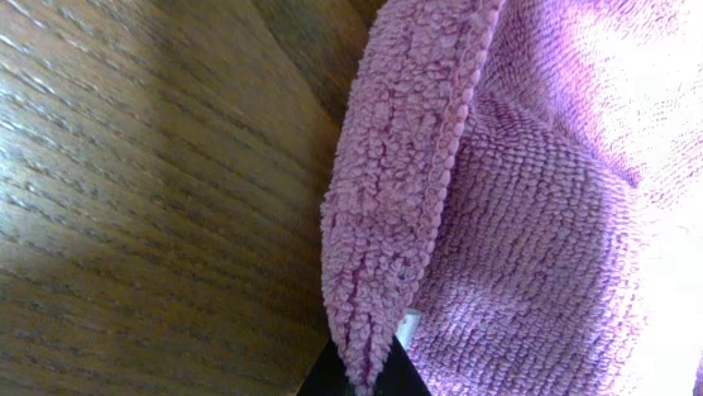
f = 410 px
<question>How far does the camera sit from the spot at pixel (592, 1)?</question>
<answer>95 mm</answer>
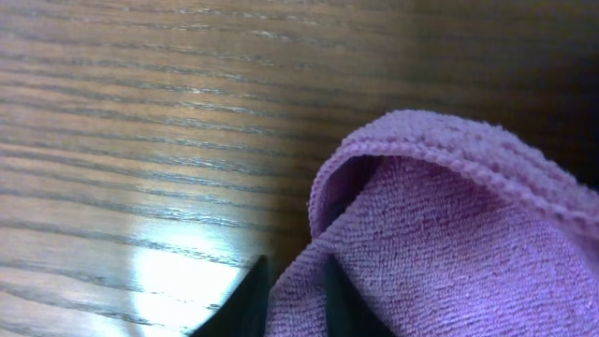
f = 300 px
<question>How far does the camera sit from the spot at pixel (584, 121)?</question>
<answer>110 mm</answer>
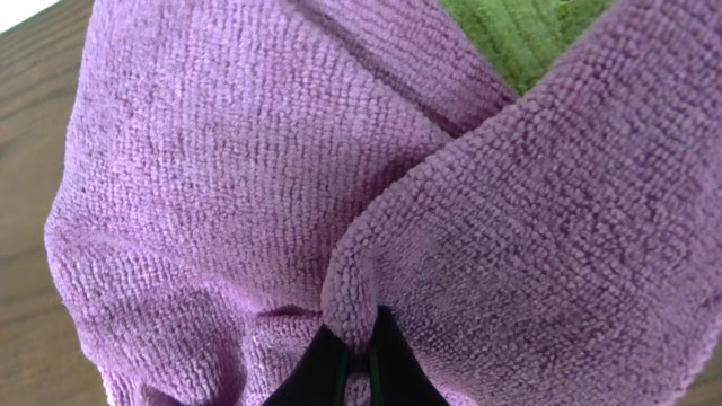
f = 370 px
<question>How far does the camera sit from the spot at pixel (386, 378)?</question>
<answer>64 mm</answer>
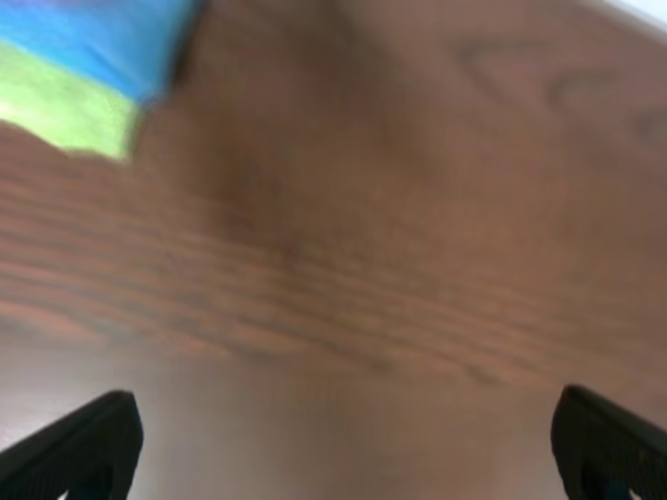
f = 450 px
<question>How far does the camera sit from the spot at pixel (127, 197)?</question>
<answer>261 mm</answer>
